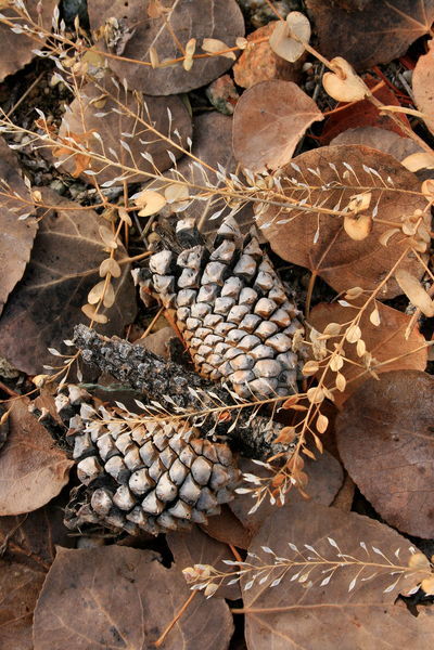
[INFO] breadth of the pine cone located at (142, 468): 1.1in
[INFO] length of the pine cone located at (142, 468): 1.6in
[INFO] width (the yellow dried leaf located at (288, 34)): 0.3in
